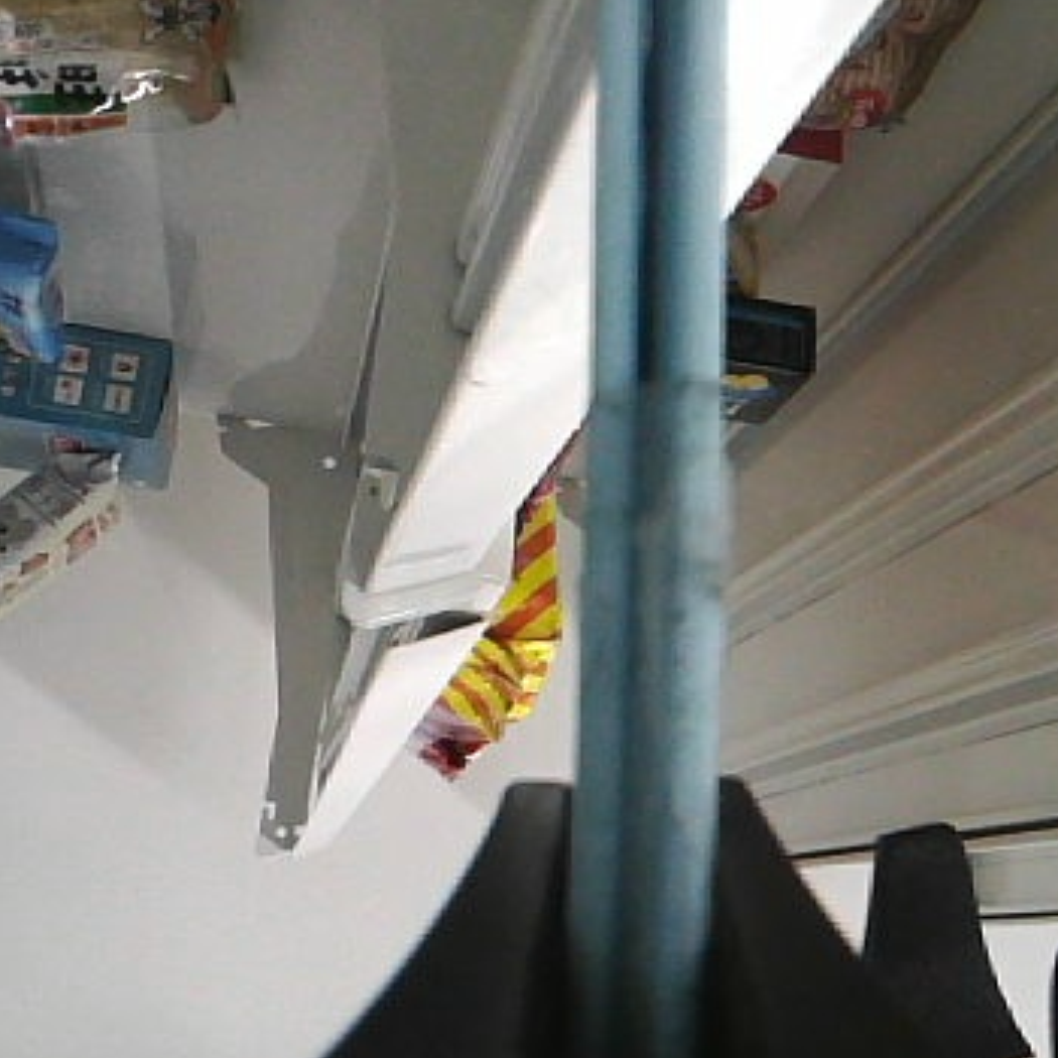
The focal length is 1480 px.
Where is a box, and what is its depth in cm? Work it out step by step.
Pixel: (104, 400)
Edge pixels: (62, 452), (81, 324)
Apparent span = √((81 − 62)² + (452 − 324)²) = 129 px
Physical span ≈ 10.2 cm
Distance from the camera = focal length × physical span ÷ apparent span = 1480 × 10.2 ÷ 129 = 117.0 cm
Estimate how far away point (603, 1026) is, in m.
0.096
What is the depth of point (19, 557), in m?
1.112
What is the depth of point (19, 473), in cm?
113.6
